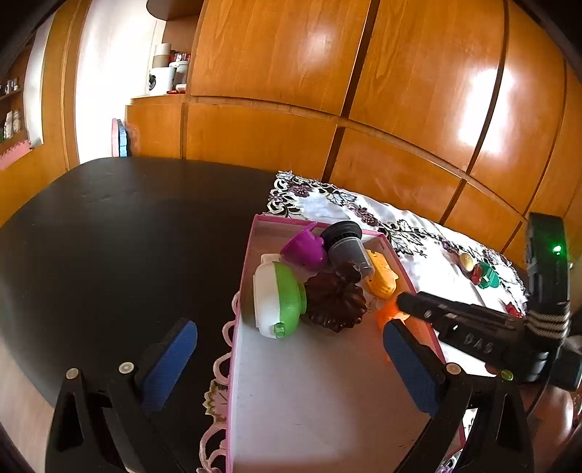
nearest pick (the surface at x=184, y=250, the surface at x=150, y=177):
The surface at x=184, y=250.
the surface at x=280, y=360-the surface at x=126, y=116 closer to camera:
The surface at x=280, y=360.
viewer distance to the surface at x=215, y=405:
0.135 metres.
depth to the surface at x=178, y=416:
0.120 metres.
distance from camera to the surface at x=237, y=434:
0.118 metres.
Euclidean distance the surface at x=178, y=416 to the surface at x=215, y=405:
0.032 metres.
